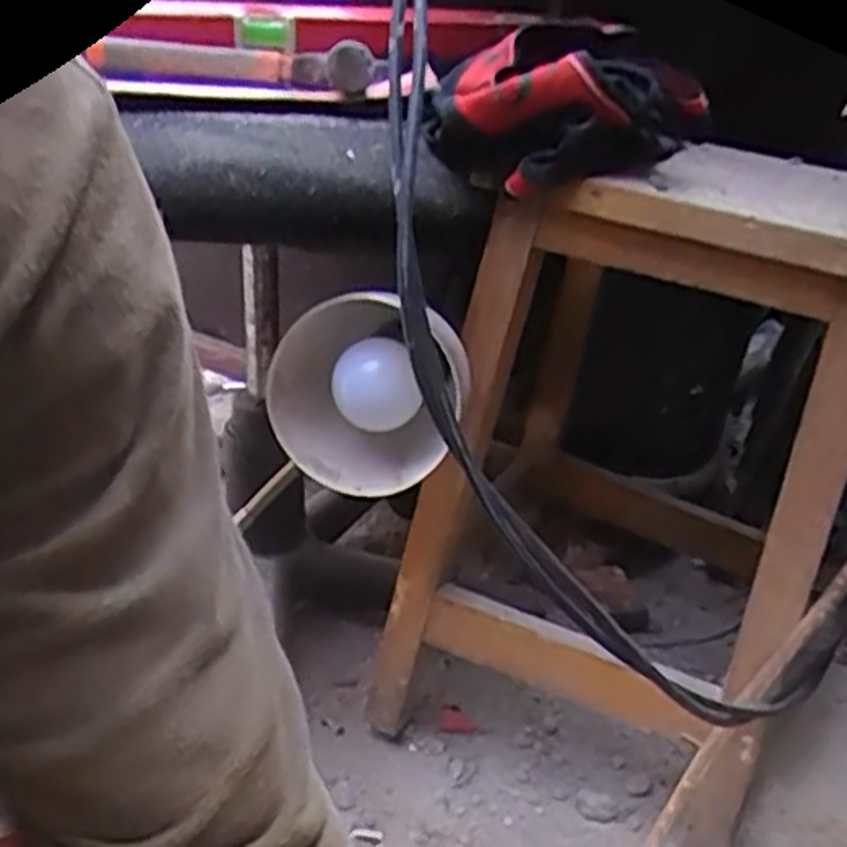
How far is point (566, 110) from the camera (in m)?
0.51
